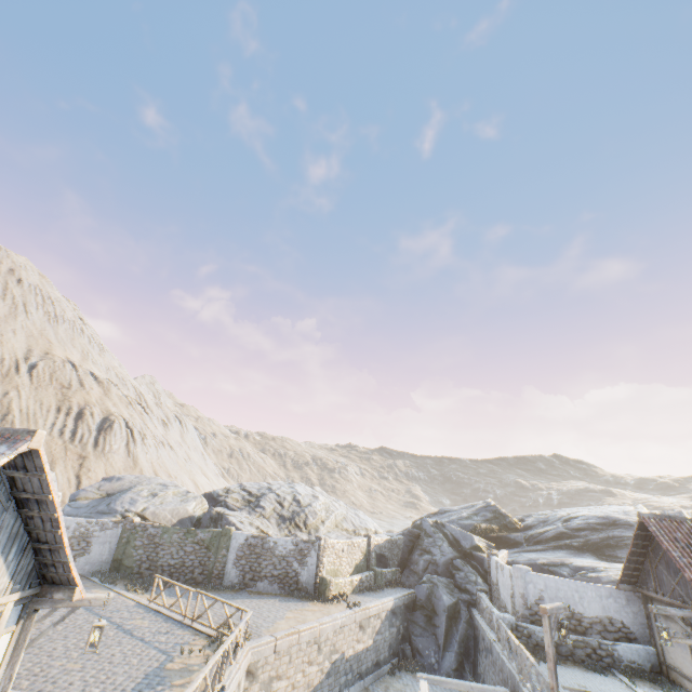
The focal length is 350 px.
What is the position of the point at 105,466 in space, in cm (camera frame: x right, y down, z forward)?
(-3027, 1517, 4353)

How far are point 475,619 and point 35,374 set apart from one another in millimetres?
62679

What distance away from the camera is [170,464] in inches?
2201

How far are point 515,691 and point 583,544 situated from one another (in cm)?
1824

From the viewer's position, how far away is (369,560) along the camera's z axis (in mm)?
25688

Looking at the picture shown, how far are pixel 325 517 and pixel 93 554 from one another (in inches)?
695

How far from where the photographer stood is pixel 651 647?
1450 cm

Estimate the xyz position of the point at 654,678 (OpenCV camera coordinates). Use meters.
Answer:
(12.13, 13.06, 13.59)

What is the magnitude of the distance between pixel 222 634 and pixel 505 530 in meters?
27.4

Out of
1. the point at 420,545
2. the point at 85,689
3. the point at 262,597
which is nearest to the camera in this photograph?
the point at 85,689

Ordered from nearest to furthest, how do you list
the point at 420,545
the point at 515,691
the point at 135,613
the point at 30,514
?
the point at 30,514 < the point at 515,691 < the point at 135,613 < the point at 420,545

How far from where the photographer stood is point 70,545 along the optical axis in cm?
2109

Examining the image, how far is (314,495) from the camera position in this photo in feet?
114

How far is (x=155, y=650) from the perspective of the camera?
40.2 ft

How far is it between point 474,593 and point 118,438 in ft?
158

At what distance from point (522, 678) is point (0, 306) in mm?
81532

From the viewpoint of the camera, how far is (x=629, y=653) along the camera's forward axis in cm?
1443

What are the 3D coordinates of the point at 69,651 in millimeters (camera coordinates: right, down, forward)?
(-9269, 10249, 11609)

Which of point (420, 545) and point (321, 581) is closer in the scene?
point (321, 581)

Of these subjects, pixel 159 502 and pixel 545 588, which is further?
pixel 159 502

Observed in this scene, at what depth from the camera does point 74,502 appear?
82.6 feet

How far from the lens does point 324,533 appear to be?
29.1 m

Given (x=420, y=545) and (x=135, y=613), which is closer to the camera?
(x=135, y=613)
